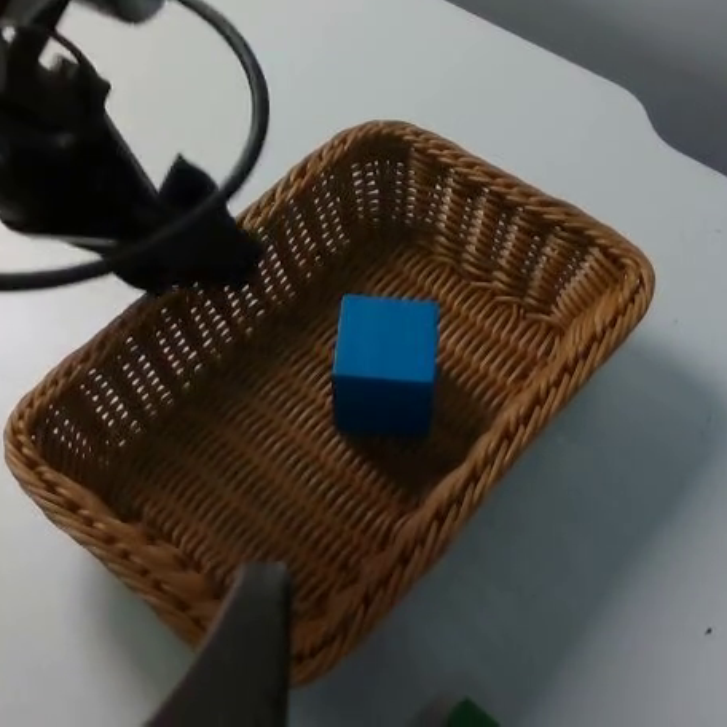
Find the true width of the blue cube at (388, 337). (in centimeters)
About 4.9 cm across.
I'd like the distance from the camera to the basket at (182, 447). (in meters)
0.514 m from the camera.
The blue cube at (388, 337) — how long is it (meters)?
Estimated 0.071 m.
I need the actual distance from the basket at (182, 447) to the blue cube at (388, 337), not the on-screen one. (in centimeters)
Best guess: 12.5 cm.
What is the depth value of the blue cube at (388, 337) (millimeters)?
Its depth is about 480 mm.
